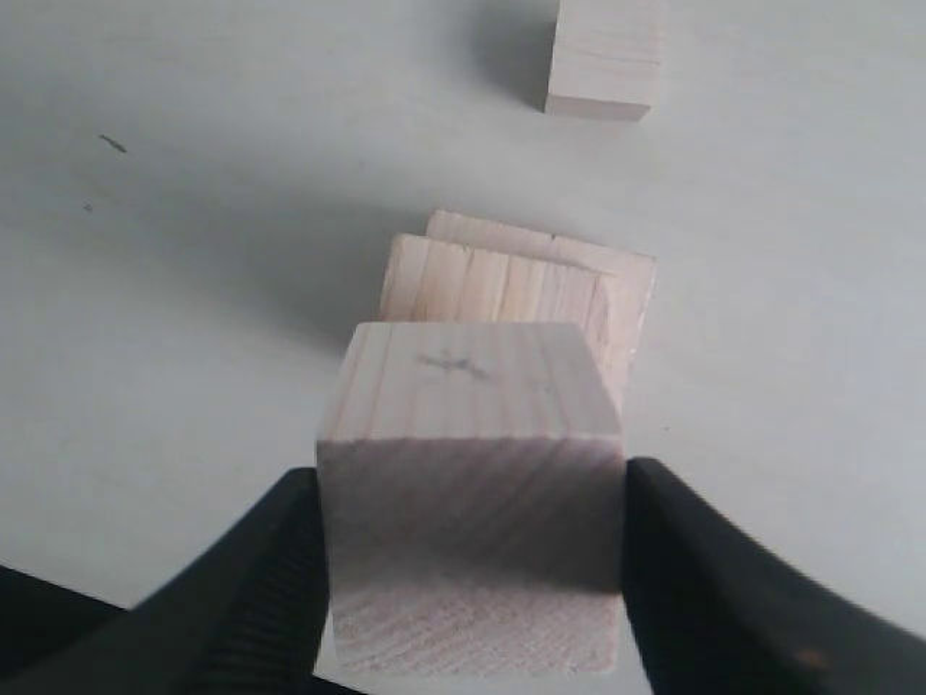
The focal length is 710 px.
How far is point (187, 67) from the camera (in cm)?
32.9
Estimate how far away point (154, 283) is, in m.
0.341
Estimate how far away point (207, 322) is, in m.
0.340
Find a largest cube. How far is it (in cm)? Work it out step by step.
Location: (470, 462)
Opposite edges: (321, 498), (621, 498)
Size in the image = 621 - 321 = 300 px
Physical size ≈ 4.7 cm
Distance from the camera = focal length * physical size / size in the image = 710 * 4.7 / 300 = 11.1 cm
